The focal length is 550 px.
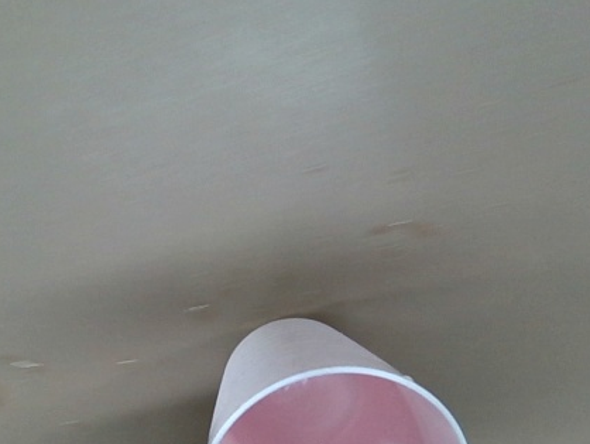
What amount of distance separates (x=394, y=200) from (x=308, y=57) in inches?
2.67

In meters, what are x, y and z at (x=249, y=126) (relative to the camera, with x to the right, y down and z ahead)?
(-0.019, -0.039, 0.228)

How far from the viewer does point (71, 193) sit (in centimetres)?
22.4

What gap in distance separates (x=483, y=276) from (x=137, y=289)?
0.490ft

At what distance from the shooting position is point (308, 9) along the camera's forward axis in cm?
22.5

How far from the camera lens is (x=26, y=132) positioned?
22.0 centimetres

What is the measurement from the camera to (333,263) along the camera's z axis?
0.237 meters

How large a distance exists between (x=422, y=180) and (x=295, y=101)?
0.062m

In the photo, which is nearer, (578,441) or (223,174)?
(223,174)

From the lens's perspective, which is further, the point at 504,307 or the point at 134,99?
the point at 504,307

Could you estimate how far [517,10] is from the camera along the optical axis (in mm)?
232

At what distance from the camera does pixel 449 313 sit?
243 mm

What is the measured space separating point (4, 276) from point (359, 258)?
0.153m

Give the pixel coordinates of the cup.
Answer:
[280,361]

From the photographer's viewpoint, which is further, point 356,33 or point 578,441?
point 578,441

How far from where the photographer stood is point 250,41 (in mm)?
224

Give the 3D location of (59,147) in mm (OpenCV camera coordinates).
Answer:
(-98, -31, 222)

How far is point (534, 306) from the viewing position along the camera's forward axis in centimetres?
24.6
